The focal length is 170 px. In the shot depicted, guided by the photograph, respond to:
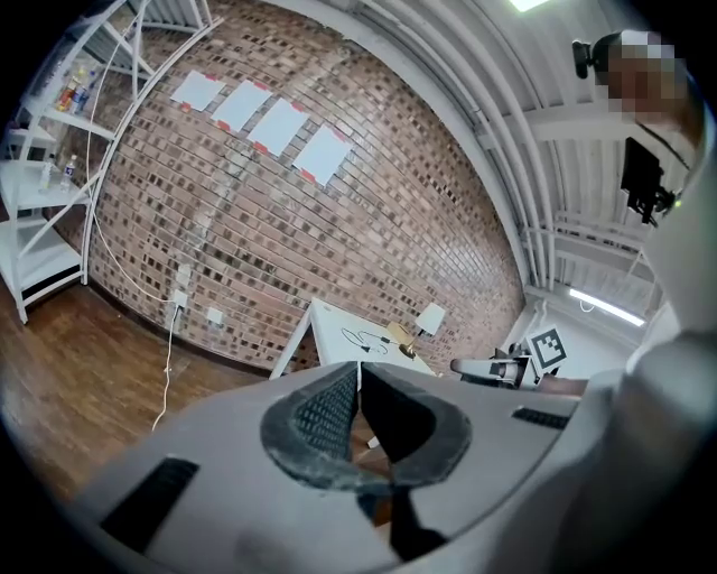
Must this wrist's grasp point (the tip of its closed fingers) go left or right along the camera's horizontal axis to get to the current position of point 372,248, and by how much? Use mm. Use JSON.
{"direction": "right", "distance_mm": 78}

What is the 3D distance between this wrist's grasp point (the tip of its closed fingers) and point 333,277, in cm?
95.3

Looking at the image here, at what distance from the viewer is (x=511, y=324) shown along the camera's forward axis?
2.816m

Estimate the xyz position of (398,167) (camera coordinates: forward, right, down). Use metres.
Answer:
(0.963, 0.252, -0.729)

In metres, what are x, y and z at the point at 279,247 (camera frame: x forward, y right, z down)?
(0.872, -0.437, -0.183)

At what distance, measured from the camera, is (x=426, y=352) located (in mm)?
1722

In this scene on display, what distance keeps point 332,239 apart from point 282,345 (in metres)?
0.786

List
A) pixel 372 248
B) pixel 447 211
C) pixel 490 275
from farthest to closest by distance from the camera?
1. pixel 490 275
2. pixel 447 211
3. pixel 372 248

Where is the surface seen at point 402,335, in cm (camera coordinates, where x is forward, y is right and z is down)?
(119.5, 32.1, 40.9)

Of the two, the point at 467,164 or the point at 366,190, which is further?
the point at 467,164

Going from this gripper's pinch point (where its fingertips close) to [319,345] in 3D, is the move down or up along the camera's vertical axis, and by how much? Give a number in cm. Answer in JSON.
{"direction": "down", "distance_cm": 22.2}

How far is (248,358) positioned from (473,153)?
246.5cm

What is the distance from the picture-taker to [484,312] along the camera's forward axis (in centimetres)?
200.4

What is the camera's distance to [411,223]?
1.131m

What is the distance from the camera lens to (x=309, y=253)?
947 millimetres

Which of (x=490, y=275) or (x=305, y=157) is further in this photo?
(x=490, y=275)

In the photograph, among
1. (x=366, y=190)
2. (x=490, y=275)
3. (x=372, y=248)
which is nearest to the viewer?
(x=366, y=190)

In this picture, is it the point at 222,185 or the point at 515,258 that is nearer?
the point at 222,185

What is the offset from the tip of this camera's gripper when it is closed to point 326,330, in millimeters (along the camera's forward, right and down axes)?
(632, -155, 172)

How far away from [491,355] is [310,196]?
4174 millimetres

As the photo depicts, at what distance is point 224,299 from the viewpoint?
833 millimetres

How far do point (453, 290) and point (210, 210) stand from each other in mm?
1967

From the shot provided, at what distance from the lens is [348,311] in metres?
1.169

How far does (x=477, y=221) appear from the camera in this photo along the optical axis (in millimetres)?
1396

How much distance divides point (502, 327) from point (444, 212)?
285.0 centimetres

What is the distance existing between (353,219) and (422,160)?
2.220ft

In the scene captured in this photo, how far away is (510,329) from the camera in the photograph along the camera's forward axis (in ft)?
9.443
